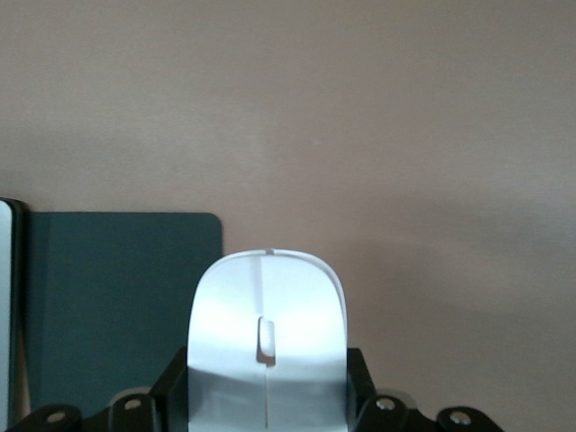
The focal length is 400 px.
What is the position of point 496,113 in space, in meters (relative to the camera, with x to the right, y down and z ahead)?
(0.132, -0.065, 0.249)

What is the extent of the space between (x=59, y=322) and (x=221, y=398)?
22.1cm

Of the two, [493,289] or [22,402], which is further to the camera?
[22,402]

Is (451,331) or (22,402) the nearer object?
(451,331)

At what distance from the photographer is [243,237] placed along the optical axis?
275 mm

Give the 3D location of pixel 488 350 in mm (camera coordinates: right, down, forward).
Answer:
(136, 91, 261)

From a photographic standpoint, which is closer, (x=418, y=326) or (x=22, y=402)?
(x=418, y=326)

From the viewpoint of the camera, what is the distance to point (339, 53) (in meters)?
0.257

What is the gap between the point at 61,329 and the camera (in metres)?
0.296

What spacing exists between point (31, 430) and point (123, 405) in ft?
0.073

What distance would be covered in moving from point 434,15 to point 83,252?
0.288 m

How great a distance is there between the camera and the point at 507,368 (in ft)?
0.854

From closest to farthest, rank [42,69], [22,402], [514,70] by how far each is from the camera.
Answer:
[514,70], [42,69], [22,402]

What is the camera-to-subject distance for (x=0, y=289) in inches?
11.29

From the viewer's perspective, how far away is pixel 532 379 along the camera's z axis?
0.259 m

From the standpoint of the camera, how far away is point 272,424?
0.436 ft

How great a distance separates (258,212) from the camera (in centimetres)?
27.2

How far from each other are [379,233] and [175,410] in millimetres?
176

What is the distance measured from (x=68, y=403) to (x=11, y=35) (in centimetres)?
27.4

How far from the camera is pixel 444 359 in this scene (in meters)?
0.265

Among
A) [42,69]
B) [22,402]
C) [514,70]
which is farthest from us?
[22,402]

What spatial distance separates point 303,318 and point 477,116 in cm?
19.2

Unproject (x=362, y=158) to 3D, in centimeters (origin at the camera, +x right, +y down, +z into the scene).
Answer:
(4.9, -3.8, 26.1)
